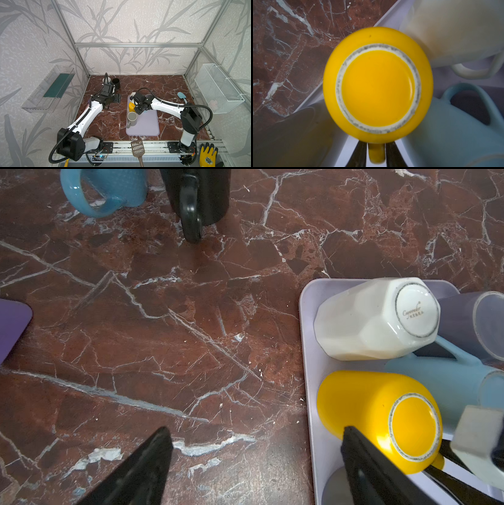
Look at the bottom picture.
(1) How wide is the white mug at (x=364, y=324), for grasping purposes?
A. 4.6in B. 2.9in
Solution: B.
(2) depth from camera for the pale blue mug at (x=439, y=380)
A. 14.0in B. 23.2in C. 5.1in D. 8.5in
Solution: D.
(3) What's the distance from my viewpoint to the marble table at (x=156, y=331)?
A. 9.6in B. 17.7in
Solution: A.
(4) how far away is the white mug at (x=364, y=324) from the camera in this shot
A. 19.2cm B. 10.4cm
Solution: A.
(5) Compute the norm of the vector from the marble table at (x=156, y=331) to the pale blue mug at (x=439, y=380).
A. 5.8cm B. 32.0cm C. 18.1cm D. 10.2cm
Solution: B.
